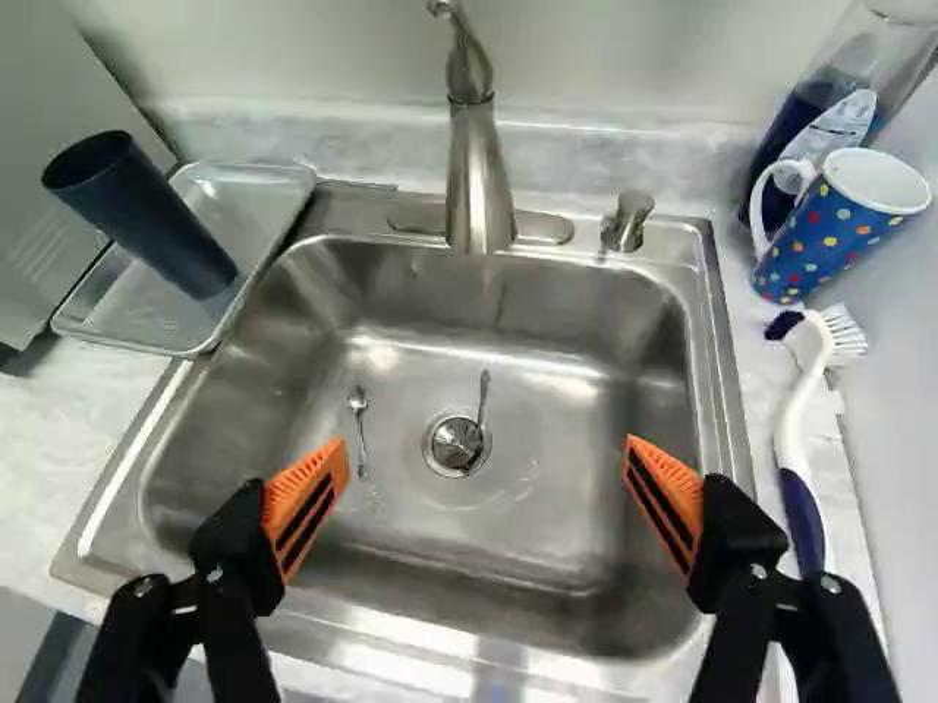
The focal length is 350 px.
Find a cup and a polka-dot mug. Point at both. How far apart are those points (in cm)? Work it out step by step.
Cup: at (103, 176), depth ≈ 29.3 cm
Polka-dot mug: at (852, 205), depth ≈ 27.4 cm
Difference across the image ≈ 63.6 cm
Depth difference = 29.3 − 27.4 = 1.9 cm
Straight-line distance = √(difference across the image² + depth difference²) = √(63.6² + 1.9²) = 63.6 cm
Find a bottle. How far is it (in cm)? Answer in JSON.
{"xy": [858, 81], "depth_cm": 28.0}
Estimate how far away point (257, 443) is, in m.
0.468
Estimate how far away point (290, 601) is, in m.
0.285
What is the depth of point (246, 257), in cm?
47.3
